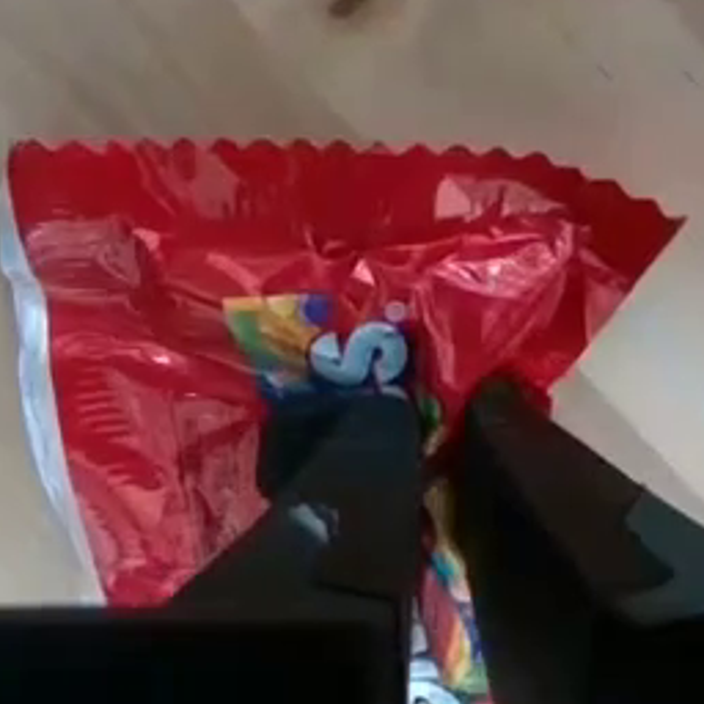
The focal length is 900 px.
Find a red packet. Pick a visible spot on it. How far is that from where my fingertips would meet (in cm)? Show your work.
Where the fingertips would meet: at (454, 423), depth ~ 10.9 cm
Red packet: at (215, 262), depth ~ 9.6 cm
Ahead = object depth - fingertip depth = 9.6 - 10.9 = -1.3 cm
Right of the fingertips ~ -2.7 cm
Down from the fingertips ~ -1.9 cm
Straight-line distance = sqrt(ahead**2 + right**2 + down**2) = sqrt((-1.3)**2 + (-2.7)**2 + (-1.9)**2) = 3.5 cm
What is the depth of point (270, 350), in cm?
9.9
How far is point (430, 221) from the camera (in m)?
0.094
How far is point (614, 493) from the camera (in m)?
0.075
